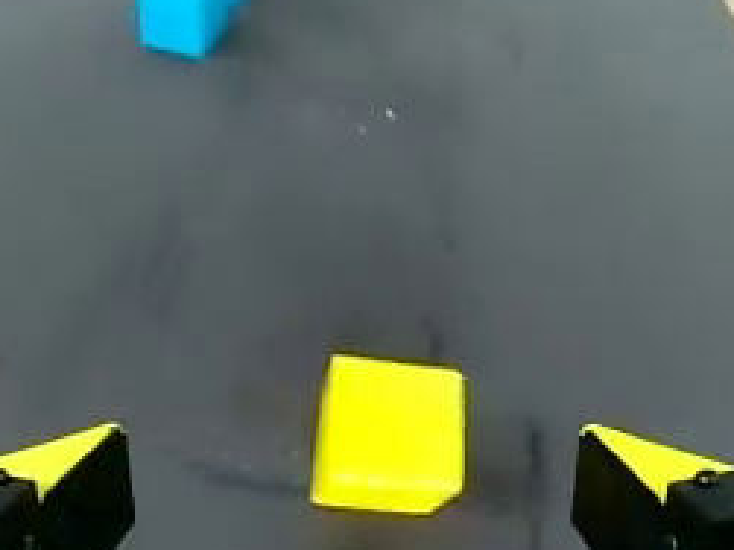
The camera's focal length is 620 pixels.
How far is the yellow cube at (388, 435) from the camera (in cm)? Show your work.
Physical size ≈ 3.2 cm
Edges: (319, 429), (462, 442)
Size in pixels = √((462 - 319)² + (442 - 429)²) = 144 px
Distance = focal length · physical size / size in pixels = 620 · 3.2 / 144 = 13.8 cm
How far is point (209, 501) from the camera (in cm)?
14.0
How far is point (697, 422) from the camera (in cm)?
17.6
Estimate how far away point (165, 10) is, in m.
0.232
